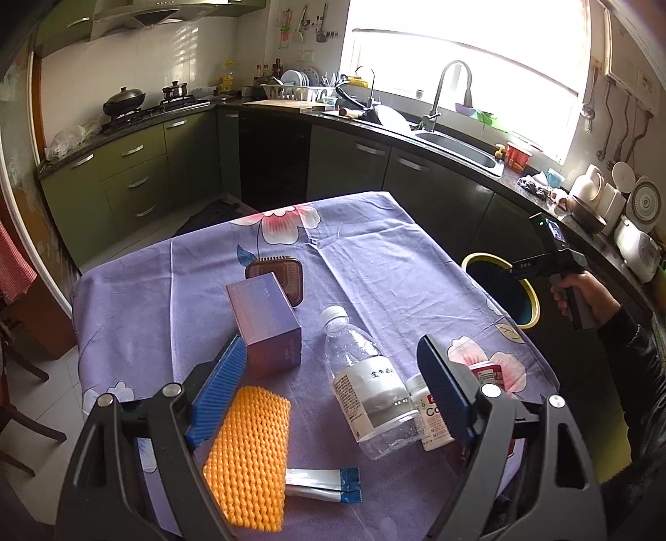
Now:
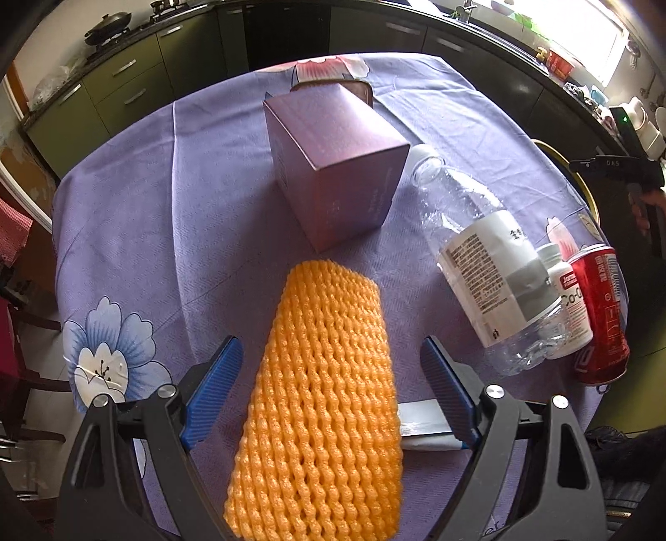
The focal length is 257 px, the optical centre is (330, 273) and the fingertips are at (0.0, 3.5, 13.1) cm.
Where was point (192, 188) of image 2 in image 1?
[183, 322]
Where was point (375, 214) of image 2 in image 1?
[291, 359]
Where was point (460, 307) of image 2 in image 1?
[344, 416]
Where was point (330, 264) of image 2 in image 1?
[259, 389]
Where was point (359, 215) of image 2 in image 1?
[280, 361]
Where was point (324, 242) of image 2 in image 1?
[259, 374]
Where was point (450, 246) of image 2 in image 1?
[334, 381]
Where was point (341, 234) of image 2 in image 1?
[271, 370]
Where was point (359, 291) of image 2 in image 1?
[274, 405]
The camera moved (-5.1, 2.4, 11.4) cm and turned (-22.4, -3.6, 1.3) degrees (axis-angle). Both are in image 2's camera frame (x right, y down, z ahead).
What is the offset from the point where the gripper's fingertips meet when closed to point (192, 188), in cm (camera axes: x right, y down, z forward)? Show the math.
Same point in image 1: (183, 322)
Lens distortion: too large to triangulate
Depth by eye ≈ 18.9 cm
Right of the camera ≈ -11.9 cm
Down from the camera ≈ -7.3 cm
From the fingertips = (right, down, depth) - fingertips = (-11.9, -7.3, 18.9) - (0.0, 3.5, 13.1) = (-11.9, -10.8, 5.8) cm
Between the fingers? no
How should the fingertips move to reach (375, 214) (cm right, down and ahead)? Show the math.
Same point in image 1: (291, 359)
Lens distortion: small
Without the rotation = (291, 359) rotated by (22.4, 3.6, -1.3) degrees = (310, 256)
Disparity in x = 310 - 375 = -65 px
Pixels from centre = 310 - 330 = -20 px
Depth = (focal length * move right - pixels from centre * move ahead) / disparity = (257 * (-5.1) - (-20) * 11.4) / (-65) = (-1310.7 - (-228)) / (-65) = -1082.7 / (-65) = 16.7 cm
Right of the camera = (x - centre x) * depth / focal length = (375 - 330) * 16.7 / 257 = 2.9 cm
Down from the camera = (y - centre y) * depth / focal length = (214 - 273) * 16.7 / 257 = -3.8 cm
From the fingertips = (right, down, depth) - fingertips = (2.9, -3.8, 16.7) - (0.0, 3.5, 13.1) = (2.9, -7.3, 3.6) cm
Between the fingers? no
